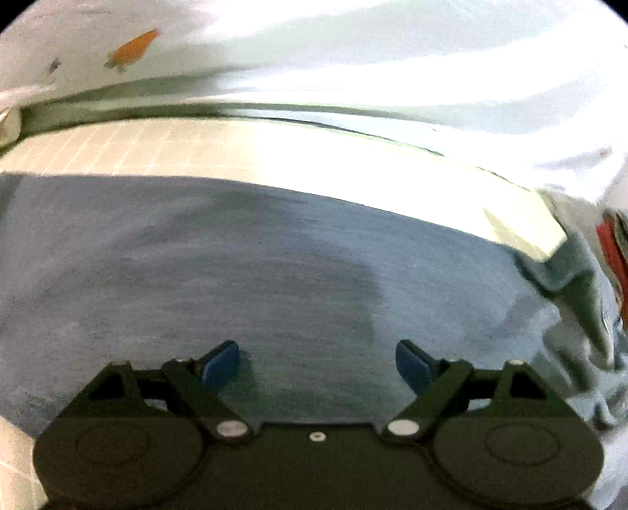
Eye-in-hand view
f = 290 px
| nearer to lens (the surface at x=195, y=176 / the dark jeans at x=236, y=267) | The dark jeans at x=236, y=267 |
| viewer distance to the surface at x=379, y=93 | 30.9 cm |
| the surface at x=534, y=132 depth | 36.3 cm |
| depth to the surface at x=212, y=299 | 16.5 cm |
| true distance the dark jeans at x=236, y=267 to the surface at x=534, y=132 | 51.4 cm |
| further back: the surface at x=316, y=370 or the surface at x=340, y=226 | The surface at x=340, y=226 |
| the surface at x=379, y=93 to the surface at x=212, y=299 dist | 30.7 cm |
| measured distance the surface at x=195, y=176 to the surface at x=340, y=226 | 13.2 cm |
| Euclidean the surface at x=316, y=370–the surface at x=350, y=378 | 1.9 cm |
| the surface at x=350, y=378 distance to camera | 15.6 cm |
